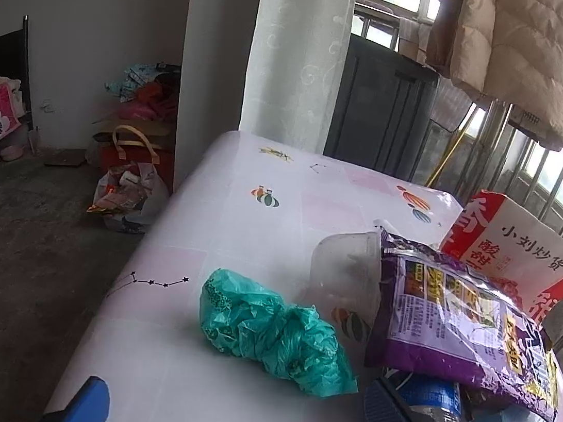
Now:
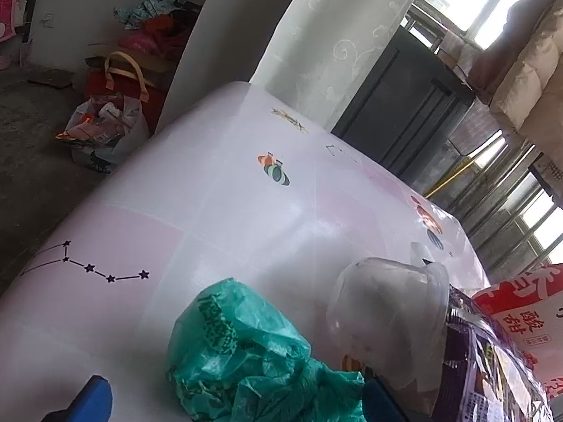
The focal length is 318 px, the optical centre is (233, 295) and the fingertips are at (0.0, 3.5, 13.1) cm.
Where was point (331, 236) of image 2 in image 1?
[317, 234]
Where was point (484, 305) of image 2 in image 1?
[452, 251]
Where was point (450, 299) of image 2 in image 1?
[385, 244]
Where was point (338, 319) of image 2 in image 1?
[321, 282]
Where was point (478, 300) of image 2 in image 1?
[445, 248]
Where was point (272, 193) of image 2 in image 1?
[266, 215]
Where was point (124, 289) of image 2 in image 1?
[175, 289]
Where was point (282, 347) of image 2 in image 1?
[259, 300]
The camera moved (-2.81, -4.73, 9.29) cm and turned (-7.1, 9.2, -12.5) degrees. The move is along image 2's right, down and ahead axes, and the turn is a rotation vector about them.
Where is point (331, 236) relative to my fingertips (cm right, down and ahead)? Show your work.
Match in image 1: (317, 234)
Lens distortion: small
With the camera's turn undone = (317, 234) rotated by (7.1, -9.2, 12.5) degrees = (281, 209)
Parallax in x = 281 − 331 = -50 px
Pixels from centre = 281 − 233 = 48 px
Depth = (focal length × move right − pixels from centre × move ahead) ÷ parallax = (318 × (-2.81) − 48 × 9.29) ÷ (-50) = (-893.58 − 445.92) ÷ (-50) = -1339.5 ÷ (-50) = 26.8 cm
Right of the camera ≈ 8.7 cm
Down from the camera ≈ -5.2 cm
From the fingertips = (right, down, depth) − fingertips = (8.7, -5.2, 26.8) − (0.0, 3.5, 13.1) = (8.7, -8.7, 13.7) cm
Is that point where the fingertips would close? no
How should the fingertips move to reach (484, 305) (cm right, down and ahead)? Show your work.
Match in image 1: (452, 251)
Lens distortion: too large to triangulate
Estimated depth ≈ 22.1 cm
Right of the camera ≈ 22.7 cm
Down from the camera ≈ 0.9 cm
From the fingertips = (right, down, depth) − fingertips = (22.7, 0.9, 22.1) − (0.0, 3.5, 13.1) = (22.7, -2.6, 9.0) cm
Is that point where the fingertips would close? no
